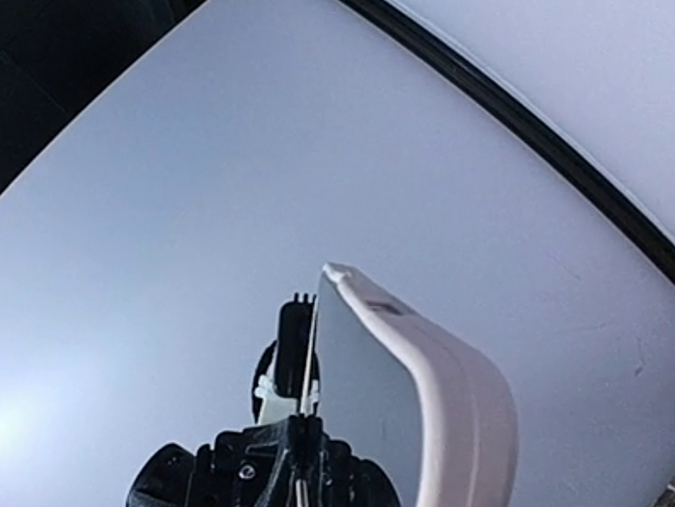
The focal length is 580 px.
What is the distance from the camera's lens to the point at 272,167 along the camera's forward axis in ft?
2.488

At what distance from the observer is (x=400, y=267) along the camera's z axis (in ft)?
2.410

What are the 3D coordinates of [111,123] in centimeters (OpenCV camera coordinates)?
(-31.5, -18.5, 76.4)

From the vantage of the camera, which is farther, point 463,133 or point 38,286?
point 463,133

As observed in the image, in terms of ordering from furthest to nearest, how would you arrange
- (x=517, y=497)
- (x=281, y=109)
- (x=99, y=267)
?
1. (x=281, y=109)
2. (x=99, y=267)
3. (x=517, y=497)

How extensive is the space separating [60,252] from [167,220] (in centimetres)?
15.5

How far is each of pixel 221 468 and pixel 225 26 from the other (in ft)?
2.341

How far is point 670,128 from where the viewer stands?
0.585 meters

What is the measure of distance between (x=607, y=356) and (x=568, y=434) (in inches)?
4.61

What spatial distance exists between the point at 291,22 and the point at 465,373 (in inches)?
32.59

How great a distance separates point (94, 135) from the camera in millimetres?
759

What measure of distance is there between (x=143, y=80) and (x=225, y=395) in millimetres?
456

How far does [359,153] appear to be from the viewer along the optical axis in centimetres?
76.9

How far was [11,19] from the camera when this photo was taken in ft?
8.530

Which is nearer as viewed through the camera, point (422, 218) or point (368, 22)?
point (422, 218)

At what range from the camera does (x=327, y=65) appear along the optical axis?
0.800 metres

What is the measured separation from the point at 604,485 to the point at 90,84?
3592 millimetres

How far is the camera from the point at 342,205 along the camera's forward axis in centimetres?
75.1

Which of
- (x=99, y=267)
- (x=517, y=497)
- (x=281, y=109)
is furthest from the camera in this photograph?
(x=281, y=109)

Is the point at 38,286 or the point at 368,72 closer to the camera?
the point at 38,286

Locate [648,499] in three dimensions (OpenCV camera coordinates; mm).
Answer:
(428, 325, 667)

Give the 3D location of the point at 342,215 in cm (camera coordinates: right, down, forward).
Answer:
(0.7, -4.9, 74.7)

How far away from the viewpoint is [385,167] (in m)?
0.766
